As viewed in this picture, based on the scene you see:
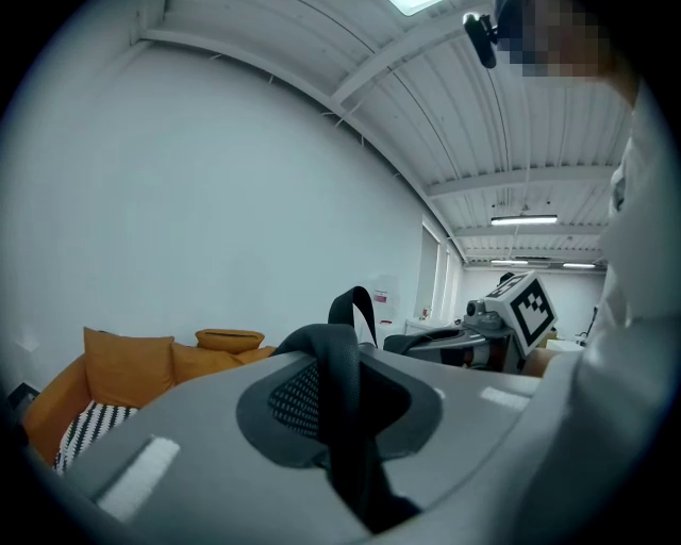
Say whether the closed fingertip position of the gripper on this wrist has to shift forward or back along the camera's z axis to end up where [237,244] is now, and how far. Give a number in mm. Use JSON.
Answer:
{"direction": "forward", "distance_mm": 741}

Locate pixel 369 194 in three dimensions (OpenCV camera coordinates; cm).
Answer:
(33.2, -81.0, 160.2)

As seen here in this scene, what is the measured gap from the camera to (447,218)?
2998mm

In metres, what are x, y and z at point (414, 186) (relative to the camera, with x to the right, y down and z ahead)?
(1.111, -1.222, 2.072)

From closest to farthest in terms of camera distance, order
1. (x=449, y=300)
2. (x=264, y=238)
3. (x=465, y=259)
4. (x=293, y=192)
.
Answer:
(x=264, y=238), (x=293, y=192), (x=449, y=300), (x=465, y=259)

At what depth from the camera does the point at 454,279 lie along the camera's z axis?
13.969ft

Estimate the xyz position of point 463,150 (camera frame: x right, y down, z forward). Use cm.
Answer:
(151.7, -145.6, 138.4)

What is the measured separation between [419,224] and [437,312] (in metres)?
2.285

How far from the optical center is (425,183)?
2.175 meters

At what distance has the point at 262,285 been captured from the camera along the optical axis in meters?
0.947

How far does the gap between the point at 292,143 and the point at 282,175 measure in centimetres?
31.6

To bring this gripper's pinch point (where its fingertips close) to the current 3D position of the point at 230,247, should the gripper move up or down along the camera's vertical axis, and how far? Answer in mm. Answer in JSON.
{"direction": "up", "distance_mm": 184}

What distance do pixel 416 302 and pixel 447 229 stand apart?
1.984 metres

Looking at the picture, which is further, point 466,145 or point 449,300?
point 449,300

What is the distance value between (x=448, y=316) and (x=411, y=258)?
3.198 m

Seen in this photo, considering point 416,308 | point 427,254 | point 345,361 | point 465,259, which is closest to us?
point 345,361

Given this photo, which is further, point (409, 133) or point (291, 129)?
point (409, 133)

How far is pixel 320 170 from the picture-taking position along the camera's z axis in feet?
3.970

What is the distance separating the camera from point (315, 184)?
118.2 cm

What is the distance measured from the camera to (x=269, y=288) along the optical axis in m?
0.978

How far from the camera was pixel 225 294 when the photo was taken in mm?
805

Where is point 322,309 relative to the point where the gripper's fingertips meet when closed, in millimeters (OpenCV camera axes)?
(-131, 255, 1129)

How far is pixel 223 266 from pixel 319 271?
0.659 m

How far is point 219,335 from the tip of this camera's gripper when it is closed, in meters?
0.884

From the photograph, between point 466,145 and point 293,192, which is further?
point 466,145

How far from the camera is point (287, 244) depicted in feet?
3.462

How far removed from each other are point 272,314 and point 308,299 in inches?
10.83
